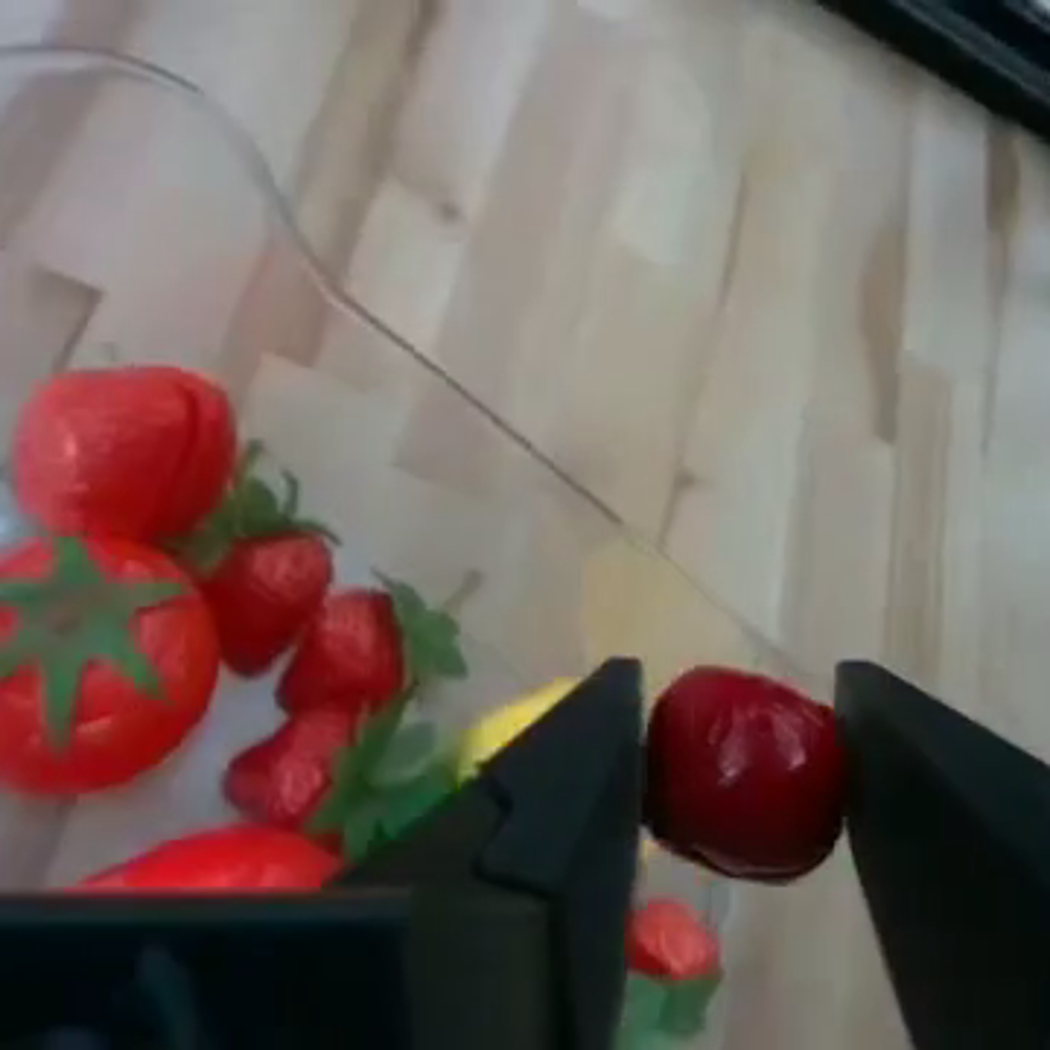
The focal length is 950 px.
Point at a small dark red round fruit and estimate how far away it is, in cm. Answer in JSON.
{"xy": [742, 774], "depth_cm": 9.3}
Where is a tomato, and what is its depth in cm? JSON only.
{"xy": [65, 678], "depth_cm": 18.0}
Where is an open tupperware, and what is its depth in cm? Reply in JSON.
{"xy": [298, 263], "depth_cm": 28.5}
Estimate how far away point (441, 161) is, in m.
0.32
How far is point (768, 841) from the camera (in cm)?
9.3
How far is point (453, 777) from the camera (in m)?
0.22
